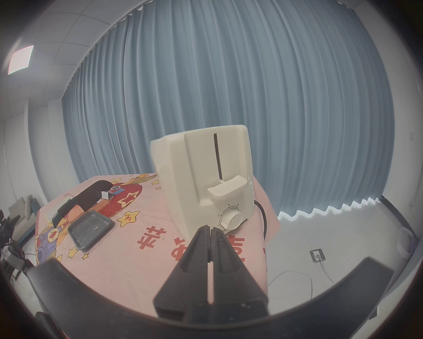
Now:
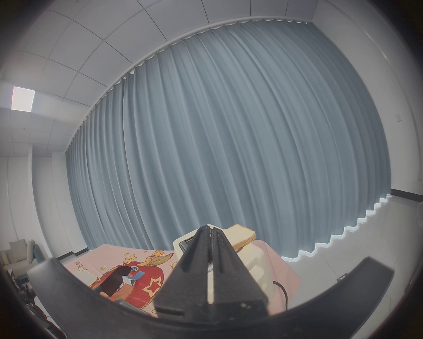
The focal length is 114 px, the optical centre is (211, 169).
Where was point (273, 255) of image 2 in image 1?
[258, 187]
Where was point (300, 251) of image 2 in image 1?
[281, 212]
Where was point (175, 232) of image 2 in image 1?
hidden
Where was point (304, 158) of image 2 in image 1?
[309, 118]
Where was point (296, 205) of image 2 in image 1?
[289, 163]
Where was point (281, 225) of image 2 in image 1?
[269, 179]
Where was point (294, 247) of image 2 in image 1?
[276, 205]
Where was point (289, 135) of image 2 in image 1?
[299, 90]
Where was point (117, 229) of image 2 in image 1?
[111, 167]
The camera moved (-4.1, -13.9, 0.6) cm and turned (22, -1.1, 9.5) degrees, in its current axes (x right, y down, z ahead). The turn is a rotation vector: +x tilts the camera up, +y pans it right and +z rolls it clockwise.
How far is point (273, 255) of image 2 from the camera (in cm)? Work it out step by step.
Match in image 1: (258, 187)
Lens distortion: too large to triangulate
Estimated depth ~ 31.1 cm
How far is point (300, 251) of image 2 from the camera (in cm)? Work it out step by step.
Match in image 1: (281, 212)
Lens distortion: too large to triangulate
Estimated depth ~ 80.8 cm
